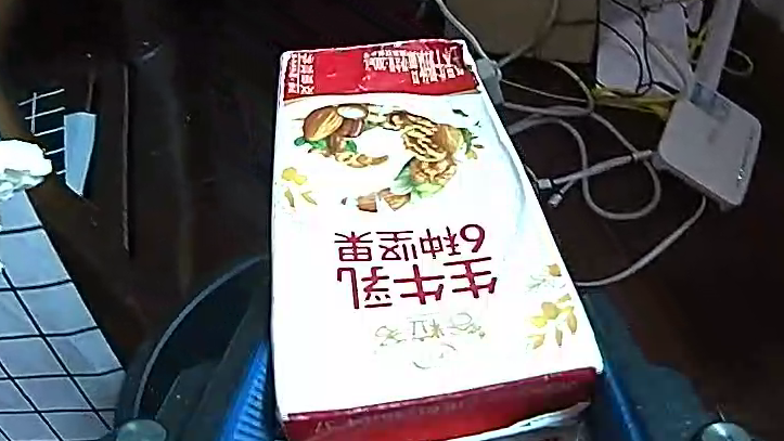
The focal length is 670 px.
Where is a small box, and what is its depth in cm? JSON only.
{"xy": [431, 331], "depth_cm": 10.1}
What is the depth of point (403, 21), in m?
0.95
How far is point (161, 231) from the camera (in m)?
0.60
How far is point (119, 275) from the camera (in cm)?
39.8
